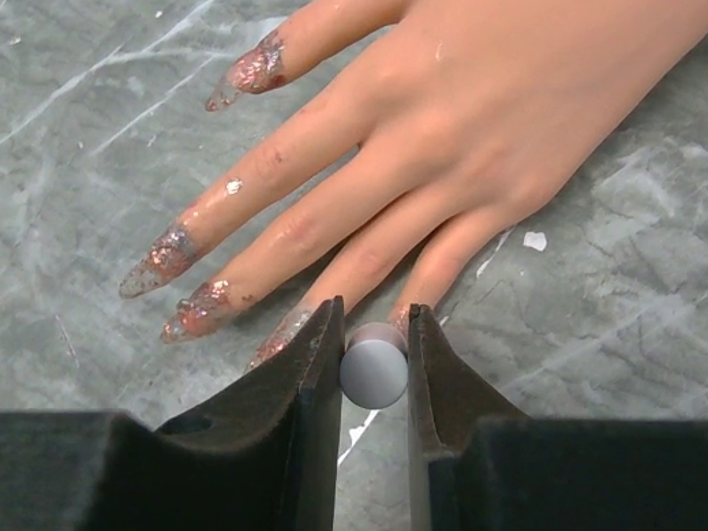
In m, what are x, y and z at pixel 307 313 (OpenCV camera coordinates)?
(-0.014, 0.015, 0.185)

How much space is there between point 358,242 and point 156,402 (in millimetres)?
94

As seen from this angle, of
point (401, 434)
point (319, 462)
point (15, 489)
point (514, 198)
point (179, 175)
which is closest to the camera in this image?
point (15, 489)

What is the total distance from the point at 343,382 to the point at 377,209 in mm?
59

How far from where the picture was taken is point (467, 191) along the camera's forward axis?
167 mm

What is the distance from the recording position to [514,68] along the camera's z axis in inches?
5.89

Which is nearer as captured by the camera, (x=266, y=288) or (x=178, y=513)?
(x=178, y=513)

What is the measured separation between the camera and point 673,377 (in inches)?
6.78

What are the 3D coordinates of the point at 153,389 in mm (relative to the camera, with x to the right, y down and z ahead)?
(-69, 43, 213)

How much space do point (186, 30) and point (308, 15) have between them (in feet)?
0.25

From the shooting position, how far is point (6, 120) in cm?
24.0

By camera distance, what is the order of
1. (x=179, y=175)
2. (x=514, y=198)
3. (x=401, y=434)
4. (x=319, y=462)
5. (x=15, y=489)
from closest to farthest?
1. (x=15, y=489)
2. (x=319, y=462)
3. (x=514, y=198)
4. (x=401, y=434)
5. (x=179, y=175)

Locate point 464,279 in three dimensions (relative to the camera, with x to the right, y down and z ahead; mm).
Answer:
(36, 4, 190)

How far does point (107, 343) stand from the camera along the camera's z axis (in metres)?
0.22

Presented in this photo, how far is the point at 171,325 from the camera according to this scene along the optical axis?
191mm

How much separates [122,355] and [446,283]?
0.391ft

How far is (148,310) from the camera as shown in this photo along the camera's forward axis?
0.22m

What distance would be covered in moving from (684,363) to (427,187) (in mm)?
94

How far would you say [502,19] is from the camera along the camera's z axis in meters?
0.15

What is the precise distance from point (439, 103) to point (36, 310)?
0.553 ft

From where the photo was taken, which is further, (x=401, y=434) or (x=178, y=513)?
(x=401, y=434)

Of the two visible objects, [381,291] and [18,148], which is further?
[18,148]

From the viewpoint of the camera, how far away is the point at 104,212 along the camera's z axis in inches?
8.86
